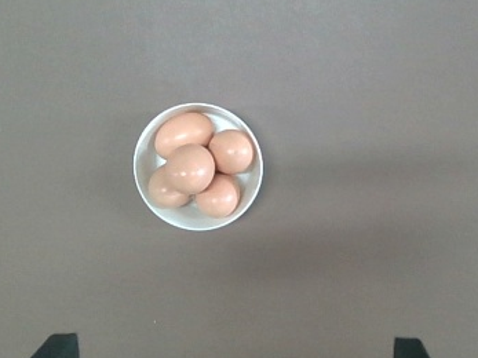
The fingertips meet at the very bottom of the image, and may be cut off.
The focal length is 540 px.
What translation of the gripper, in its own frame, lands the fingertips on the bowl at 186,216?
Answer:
Left: 7.2 cm, then down: 3.6 cm, then forward: 33.7 cm
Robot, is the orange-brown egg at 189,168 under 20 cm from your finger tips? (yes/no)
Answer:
No
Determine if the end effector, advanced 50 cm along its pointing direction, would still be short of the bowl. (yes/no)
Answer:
No
